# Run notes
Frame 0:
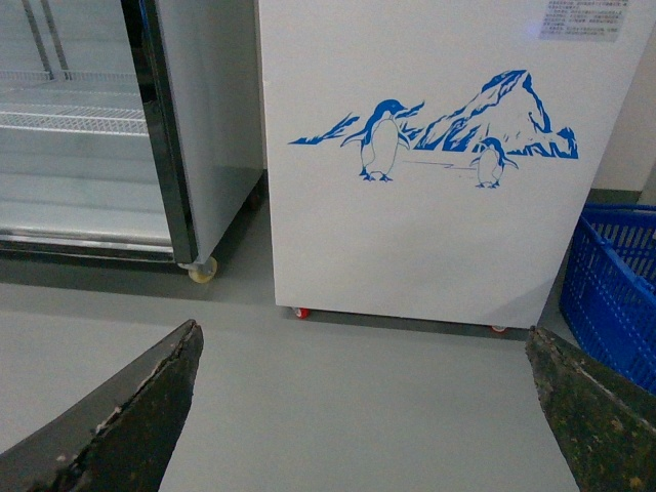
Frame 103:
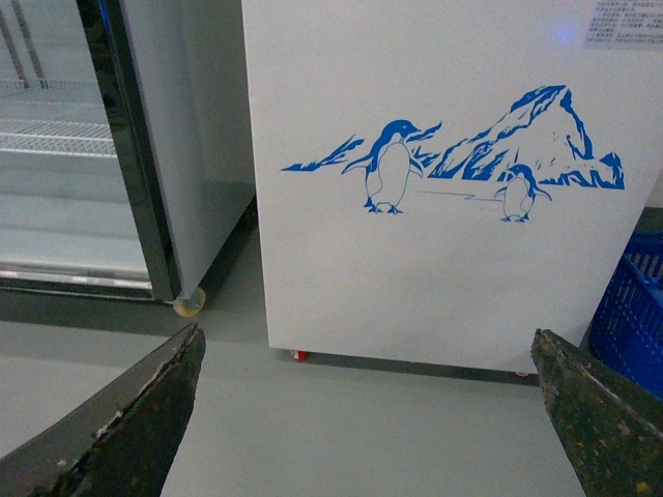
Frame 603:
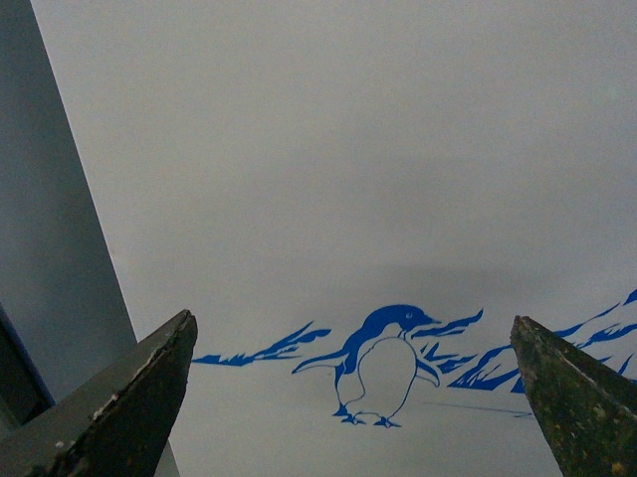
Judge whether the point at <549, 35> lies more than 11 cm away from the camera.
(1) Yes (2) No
1
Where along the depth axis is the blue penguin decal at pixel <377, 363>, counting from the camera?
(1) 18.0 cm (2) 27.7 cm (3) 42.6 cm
2
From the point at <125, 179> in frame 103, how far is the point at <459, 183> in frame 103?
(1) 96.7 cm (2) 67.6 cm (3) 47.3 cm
3
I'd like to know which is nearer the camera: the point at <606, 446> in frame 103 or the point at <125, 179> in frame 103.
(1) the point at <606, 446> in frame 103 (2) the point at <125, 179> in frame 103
1
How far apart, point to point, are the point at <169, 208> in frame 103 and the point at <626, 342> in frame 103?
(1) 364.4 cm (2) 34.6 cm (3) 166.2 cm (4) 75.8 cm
4
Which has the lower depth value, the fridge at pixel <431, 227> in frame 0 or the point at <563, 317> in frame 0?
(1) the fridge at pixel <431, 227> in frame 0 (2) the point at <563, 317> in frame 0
1
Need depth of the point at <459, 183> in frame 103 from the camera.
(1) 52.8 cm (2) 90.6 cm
1
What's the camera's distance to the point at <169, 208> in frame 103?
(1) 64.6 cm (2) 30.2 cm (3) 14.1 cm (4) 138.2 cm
1
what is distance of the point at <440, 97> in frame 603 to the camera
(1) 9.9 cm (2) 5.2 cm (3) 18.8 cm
3
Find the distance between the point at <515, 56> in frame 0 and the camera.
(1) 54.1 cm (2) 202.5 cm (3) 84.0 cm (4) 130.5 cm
1
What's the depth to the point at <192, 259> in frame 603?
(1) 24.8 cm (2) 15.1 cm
1
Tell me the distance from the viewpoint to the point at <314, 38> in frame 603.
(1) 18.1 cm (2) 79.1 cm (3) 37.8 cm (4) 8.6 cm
1
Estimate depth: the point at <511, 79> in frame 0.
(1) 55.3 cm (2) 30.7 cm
1
